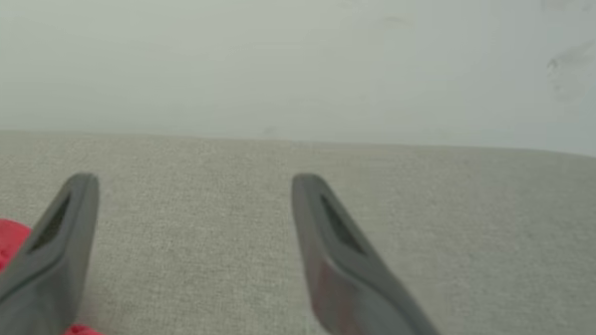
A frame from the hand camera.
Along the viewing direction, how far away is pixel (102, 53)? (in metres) Maybe 0.621 metres.
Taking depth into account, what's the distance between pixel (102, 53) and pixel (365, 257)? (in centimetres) My estimate is 62.4 centimetres.
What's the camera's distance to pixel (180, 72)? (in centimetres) It's roughly 64.2 centimetres from the lens.
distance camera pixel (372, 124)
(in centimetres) 69.7 centimetres.
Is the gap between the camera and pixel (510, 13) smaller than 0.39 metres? no
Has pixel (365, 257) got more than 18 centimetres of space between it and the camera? no
